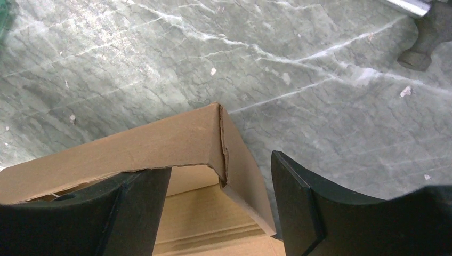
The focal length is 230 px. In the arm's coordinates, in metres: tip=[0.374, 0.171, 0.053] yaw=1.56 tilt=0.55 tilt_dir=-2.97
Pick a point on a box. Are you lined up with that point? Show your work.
Box: at (217, 222)
Where the gripper would land: (229, 132)
Error right in the image ≈ -0.006 m
Error up in the image ≈ -0.068 m
Image right, in the arm's axes = (cos(yaw), sin(yaw)) = (cos(1.56), sin(1.56)) = (0.011, 1.000)
Image up, in the arm's axes = (-sin(yaw), cos(yaw)) = (-1.000, 0.011)
Move = error right * image right + error up * image up = -0.006 * (0.011, 1.000) + (-0.068) * (-1.000, 0.011) = (0.068, -0.007) m
Target = tip + move = (0.374, 0.171) + (0.068, -0.007) = (0.442, 0.164) m
Distance to move = sqrt(0.068^2 + (-0.007)^2) = 0.068 m
Lined up (within 0.02 m)? 0.068 >= 0.02, so no
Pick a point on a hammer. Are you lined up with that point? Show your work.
Hammer: at (430, 13)
Where the gripper would land: (229, 132)
Error right in the image ≈ 0.122 m
Error up in the image ≈ 0.085 m
Image right, in the arm's axes = (cos(yaw), sin(yaw)) = (cos(1.56), sin(1.56)) = (0.011, 1.000)
Image up, in the arm's axes = (-sin(yaw), cos(yaw)) = (-1.000, 0.011)
Move = error right * image right + error up * image up = 0.122 * (0.011, 1.000) + 0.085 * (-1.000, 0.011) = (-0.084, 0.123) m
Target = tip + move = (0.374, 0.171) + (-0.084, 0.123) = (0.290, 0.294) m
Distance to move = sqrt((-0.084)^2 + 0.123^2) = 0.149 m
Lined up (within 0.02 m)? 0.149 >= 0.02, so no
